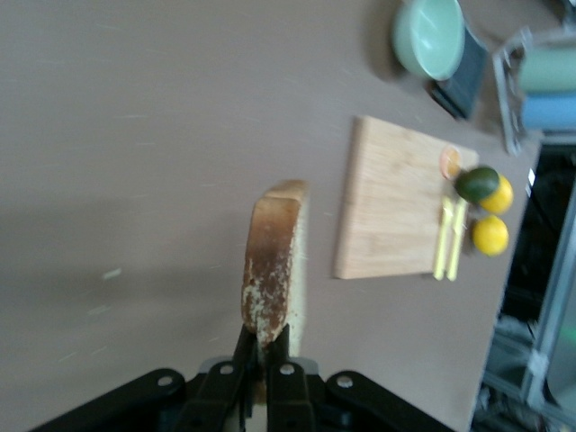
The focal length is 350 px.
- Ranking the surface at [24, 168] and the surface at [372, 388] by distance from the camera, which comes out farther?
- The surface at [24, 168]
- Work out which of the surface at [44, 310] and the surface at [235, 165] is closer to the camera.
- The surface at [44, 310]
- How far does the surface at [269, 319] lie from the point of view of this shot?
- 13.7 cm
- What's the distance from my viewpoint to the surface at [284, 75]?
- 41.6 cm
